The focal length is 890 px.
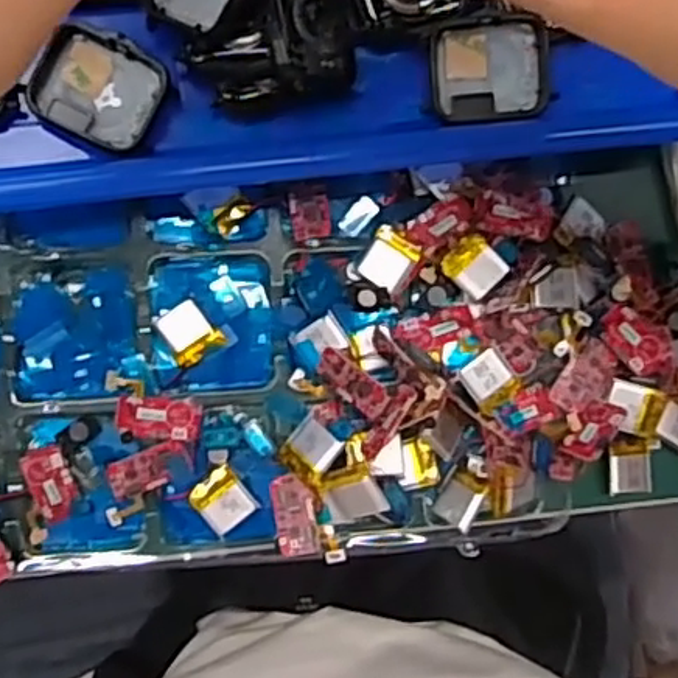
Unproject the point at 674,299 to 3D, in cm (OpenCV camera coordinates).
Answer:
(12.9, -1.5, 34.5)

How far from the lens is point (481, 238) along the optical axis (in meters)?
0.324

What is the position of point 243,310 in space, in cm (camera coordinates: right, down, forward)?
(-3.5, -1.1, 32.9)

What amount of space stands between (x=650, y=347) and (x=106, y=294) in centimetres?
20.3

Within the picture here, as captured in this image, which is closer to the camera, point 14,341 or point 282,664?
point 14,341

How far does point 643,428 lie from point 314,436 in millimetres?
125

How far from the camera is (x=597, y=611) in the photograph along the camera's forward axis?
47.2 cm

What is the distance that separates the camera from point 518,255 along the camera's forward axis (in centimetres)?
33.0

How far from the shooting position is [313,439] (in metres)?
0.322

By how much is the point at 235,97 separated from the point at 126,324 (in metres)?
0.090

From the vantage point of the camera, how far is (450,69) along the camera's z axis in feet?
1.078

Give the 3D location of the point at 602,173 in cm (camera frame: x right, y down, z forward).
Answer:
(10.5, -6.6, 35.9)

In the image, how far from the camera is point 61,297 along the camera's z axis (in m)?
0.326

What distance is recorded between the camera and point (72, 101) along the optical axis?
1.027ft

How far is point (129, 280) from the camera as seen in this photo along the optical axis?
32.7 centimetres

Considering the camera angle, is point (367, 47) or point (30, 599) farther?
point (30, 599)

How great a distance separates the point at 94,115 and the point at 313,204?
8.2 centimetres

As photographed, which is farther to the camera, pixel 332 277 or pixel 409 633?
pixel 409 633

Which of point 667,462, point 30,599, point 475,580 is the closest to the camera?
point 667,462

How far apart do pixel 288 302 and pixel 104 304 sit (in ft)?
0.221

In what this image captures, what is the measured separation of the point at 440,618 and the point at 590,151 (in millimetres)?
234

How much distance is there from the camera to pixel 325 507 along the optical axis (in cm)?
32.7

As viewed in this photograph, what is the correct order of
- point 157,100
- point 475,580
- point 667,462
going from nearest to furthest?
point 157,100 → point 667,462 → point 475,580
